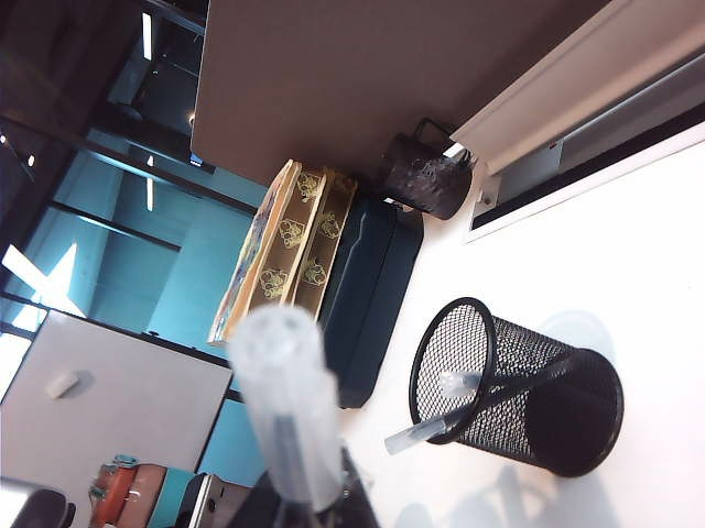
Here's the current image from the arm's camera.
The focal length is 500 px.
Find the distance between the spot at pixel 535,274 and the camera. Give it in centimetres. Depth: 42 cm.
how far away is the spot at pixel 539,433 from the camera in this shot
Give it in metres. Approximately 0.30 m.
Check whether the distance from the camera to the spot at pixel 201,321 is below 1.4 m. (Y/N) N
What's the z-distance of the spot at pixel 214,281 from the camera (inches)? 118 in, roughly.
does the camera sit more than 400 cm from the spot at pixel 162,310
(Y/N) N
